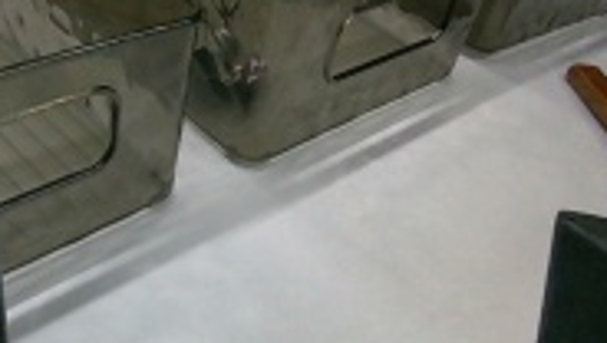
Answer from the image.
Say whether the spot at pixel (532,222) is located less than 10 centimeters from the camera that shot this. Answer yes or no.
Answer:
no
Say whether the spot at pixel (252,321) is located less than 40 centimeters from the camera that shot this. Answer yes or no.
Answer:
yes
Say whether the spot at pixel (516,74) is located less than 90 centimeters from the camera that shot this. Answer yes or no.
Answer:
yes
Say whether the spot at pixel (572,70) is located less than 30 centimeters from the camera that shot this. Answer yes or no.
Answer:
no
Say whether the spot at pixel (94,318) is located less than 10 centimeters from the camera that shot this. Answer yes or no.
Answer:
no
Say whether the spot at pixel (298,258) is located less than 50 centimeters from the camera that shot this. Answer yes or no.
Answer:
yes
